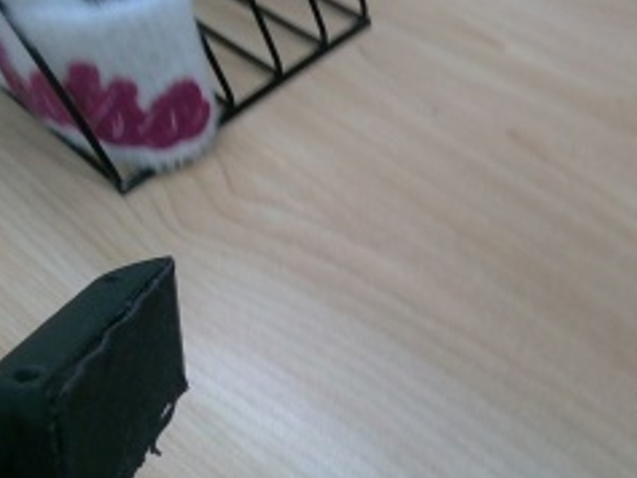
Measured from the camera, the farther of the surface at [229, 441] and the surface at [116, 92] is the surface at [116, 92].
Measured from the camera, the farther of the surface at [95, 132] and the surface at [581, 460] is the surface at [95, 132].
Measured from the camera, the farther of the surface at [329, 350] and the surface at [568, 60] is the surface at [568, 60].
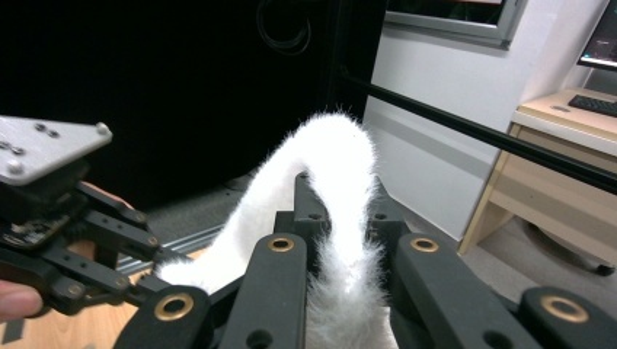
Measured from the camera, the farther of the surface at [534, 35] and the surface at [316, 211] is the surface at [534, 35].
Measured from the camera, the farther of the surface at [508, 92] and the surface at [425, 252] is the surface at [508, 92].
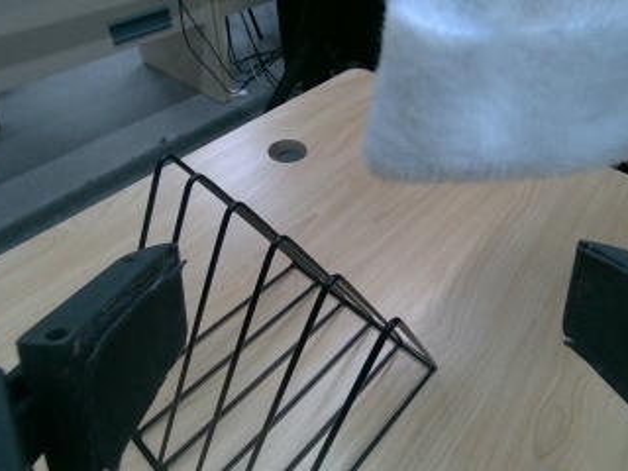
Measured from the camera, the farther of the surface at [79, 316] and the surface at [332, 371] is the surface at [332, 371].
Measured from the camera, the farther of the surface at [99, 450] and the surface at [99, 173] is the surface at [99, 173].
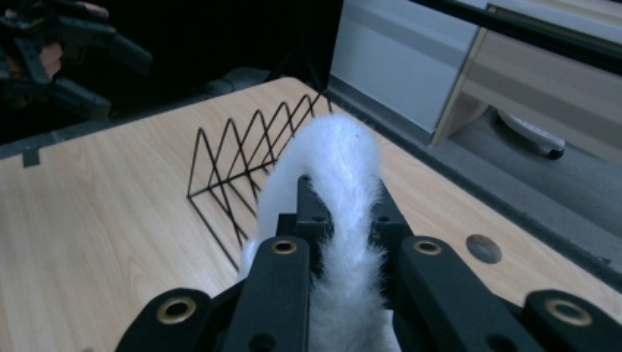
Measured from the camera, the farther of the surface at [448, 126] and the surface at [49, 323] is the surface at [448, 126].
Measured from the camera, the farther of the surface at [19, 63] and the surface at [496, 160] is the surface at [496, 160].
